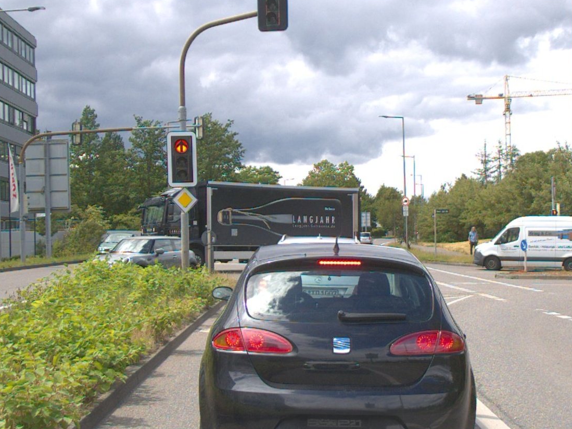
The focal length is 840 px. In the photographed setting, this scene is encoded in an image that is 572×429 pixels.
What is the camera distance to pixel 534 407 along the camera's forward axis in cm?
749

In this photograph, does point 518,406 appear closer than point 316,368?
No

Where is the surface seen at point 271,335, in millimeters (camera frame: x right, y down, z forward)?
(-80, 668, 4887)

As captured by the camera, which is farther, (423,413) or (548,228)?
(548,228)

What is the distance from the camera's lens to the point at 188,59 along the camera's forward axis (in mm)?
18754

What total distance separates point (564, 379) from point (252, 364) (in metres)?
5.46

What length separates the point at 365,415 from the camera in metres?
4.54

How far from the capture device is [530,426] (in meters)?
6.88

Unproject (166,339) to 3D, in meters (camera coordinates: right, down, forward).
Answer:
(-1.58, 1.57, 11.07)

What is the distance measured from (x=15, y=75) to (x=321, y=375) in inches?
3138

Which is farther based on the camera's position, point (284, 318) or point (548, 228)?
point (548, 228)

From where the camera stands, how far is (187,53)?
1871 centimetres

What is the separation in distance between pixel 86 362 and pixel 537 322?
10406mm

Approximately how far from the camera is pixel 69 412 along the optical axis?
225 inches

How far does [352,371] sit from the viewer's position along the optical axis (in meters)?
4.64

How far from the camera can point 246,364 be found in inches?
191

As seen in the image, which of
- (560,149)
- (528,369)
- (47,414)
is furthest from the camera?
(560,149)

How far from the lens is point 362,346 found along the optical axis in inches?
186

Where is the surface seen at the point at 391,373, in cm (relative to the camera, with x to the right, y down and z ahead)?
(60, 86, 473)

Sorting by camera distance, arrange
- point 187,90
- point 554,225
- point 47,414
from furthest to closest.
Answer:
point 554,225 > point 187,90 > point 47,414

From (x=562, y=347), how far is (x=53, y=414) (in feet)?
27.1

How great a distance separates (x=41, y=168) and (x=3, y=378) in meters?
38.5

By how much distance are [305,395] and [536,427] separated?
3028 mm
